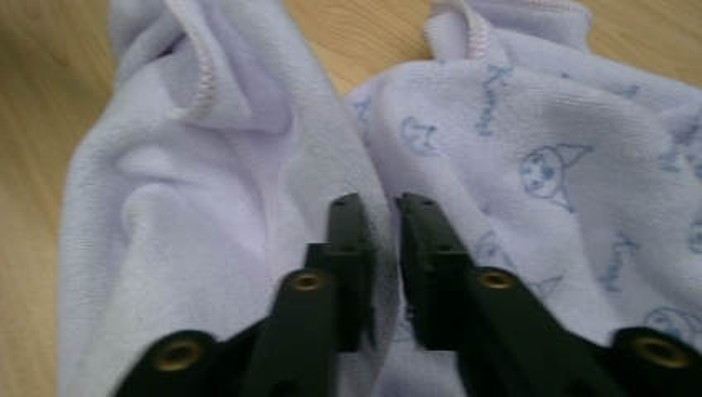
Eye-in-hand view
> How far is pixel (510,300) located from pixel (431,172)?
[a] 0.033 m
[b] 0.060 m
b
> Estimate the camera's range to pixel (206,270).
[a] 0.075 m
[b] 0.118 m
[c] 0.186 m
b
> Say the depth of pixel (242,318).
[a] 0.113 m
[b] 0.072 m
a
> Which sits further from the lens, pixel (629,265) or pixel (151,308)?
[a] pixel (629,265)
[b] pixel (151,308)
a
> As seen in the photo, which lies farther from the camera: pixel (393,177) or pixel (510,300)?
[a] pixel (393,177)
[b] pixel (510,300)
a
